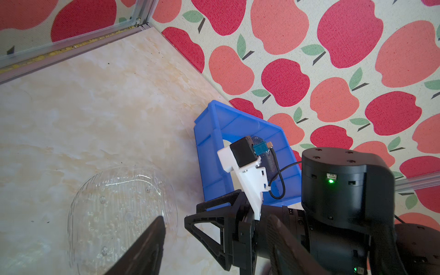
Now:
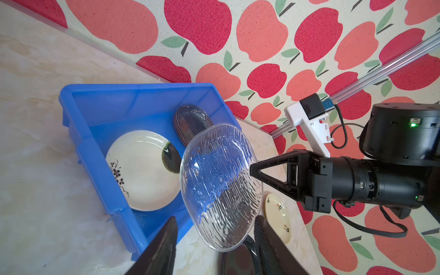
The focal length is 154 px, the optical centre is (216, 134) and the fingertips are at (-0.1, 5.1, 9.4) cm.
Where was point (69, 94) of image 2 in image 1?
[214, 106]
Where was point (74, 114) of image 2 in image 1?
[216, 120]
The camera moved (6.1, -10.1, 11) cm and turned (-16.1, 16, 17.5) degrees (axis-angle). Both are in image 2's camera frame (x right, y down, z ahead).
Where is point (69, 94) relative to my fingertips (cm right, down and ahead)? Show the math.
In image 1: (214, 106)
Lens distortion: small
Corrected for the turn = (214, 106) rotated by (16.1, -16, -17.5) degrees = (150, 64)
Parallax in x = 150 − 69 = 81 px
Pixels from centre = 150 − 216 = -66 px
Depth = (focal length × move right − pixels from centre × move ahead) ÷ parallax = (154 × 6.1 − (-66) × 11) ÷ 81 = (939.4 − (-726)) ÷ 81 = 1665.4 ÷ 81 = 20.6 cm
Right of the camera ≈ -19.8 cm
Down from the camera ≈ -4.9 cm
From the fingertips = (right, down, depth) − fingertips = (-19.8, -4.9, 20.6) − (-0.1, 5.1, 9.4) = (-19.7, -10.0, 11.2) cm
If I closed now, would that point be between the fingertips? no
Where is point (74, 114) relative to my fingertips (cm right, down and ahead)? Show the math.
In image 1: (216, 120)
Lens distortion: small
Corrected for the turn = (216, 120) rotated by (16.1, -16, -17.5) degrees = (159, 80)
Parallax in x = 159 − 74 = 85 px
Pixels from centre = 159 − 216 = -57 px
Depth = (focal length × move right − pixels from centre × move ahead) ÷ parallax = (154 × 6.1 − (-57) × 11) ÷ 85 = (939.4 − (-627)) ÷ 85 = 1566.4 ÷ 85 = 18.4 cm
Right of the camera ≈ -17.1 cm
Down from the camera ≈ -2.2 cm
From the fingertips = (right, down, depth) − fingertips = (-17.1, -2.2, 18.4) − (-0.1, 5.1, 9.4) = (-17.0, -7.3, 9.0) cm
If I closed now, would that point be between the fingertips? no
